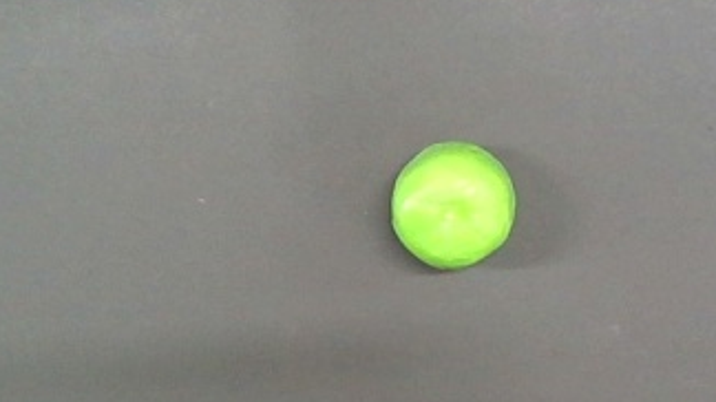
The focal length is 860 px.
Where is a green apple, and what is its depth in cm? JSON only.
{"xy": [456, 208], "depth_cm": 51.0}
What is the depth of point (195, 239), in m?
0.59
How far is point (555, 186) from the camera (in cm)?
57.3
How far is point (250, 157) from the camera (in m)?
0.57
